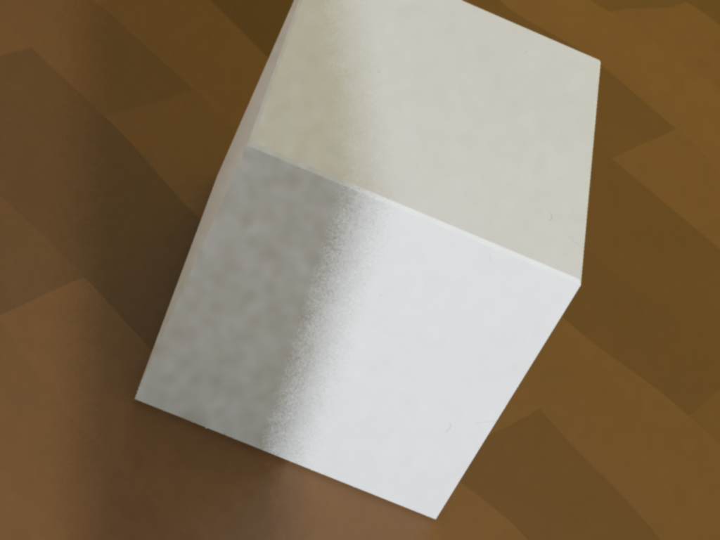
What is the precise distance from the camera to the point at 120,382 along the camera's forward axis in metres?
0.489

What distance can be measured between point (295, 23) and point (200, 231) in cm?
6.8

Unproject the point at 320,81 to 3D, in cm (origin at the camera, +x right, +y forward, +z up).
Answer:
(-1.0, 46.4, 4.6)

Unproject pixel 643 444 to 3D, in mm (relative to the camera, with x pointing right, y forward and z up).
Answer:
(82, 552, -50)

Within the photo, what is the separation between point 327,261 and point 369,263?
1.0 cm

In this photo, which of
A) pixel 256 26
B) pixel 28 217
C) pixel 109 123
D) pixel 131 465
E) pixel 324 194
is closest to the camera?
pixel 324 194

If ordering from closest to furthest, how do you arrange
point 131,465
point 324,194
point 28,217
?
point 324,194, point 131,465, point 28,217

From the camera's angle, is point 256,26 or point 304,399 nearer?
point 304,399

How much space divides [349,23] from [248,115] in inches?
1.60

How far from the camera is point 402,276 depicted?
450 millimetres

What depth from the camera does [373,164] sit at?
1.464 ft

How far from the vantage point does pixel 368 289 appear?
0.453 meters

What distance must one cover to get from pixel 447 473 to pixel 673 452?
9.8cm

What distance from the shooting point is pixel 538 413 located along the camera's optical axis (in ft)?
1.785

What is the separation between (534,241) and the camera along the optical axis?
1.470 feet

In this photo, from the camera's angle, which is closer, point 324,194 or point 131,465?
point 324,194

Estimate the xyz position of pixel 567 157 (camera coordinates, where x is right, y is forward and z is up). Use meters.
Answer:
(0.052, 0.481, 0.028)

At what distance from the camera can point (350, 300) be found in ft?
1.497

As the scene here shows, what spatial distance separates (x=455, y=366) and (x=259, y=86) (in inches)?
4.10

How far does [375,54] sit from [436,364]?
3.19 inches

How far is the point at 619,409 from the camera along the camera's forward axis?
560 mm

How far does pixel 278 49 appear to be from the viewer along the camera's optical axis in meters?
0.492
